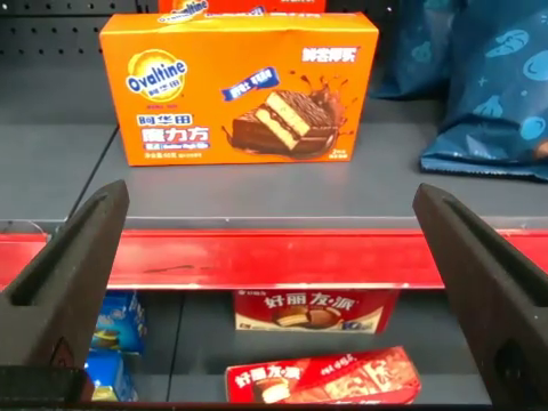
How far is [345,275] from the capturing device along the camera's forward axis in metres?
0.286

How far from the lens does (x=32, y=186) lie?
0.295 m

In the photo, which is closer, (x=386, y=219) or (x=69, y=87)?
(x=386, y=219)

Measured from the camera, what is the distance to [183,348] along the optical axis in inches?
27.44

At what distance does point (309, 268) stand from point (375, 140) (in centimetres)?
16.3

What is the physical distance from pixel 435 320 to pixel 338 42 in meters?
0.650

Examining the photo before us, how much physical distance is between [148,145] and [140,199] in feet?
0.175

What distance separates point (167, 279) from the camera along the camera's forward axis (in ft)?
0.912

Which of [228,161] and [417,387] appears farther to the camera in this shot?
[417,387]

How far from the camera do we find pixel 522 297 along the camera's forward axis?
8.3cm

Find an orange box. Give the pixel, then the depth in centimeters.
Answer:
(240, 86), 29.5 centimeters

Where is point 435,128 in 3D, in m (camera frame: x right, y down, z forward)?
(0.168, -0.080, 0.399)

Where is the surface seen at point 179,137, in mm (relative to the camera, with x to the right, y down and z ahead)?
(-81, -58, 316)

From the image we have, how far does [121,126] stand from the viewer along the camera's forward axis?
302mm

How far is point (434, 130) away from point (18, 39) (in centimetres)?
51.7

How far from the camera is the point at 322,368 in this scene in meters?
0.558

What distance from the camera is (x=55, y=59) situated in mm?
484

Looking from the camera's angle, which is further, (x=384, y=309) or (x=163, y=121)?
(x=384, y=309)
